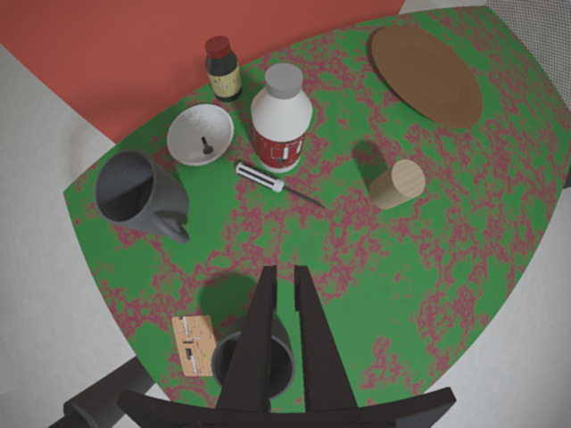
**In this picture, how far from the camera is the mug seen at (x=134, y=190)?**
Approximately 28 centimeters

**Figure out whether the bowl seen at (x=196, y=128) or the bottle seen at (x=281, y=118) is nearer the camera.**
The bottle

**What's the camera depth reading for the bolt seen at (x=207, y=148)?**
Approximately 31 centimeters

**How distant is the screwdriver seen at (x=266, y=180) from the bolt seen at (x=207, y=148)?**
Approximately 9 centimeters

**hey which is further back, the cylinder seen at (x=397, y=185) or the screwdriver seen at (x=266, y=180)**
The screwdriver

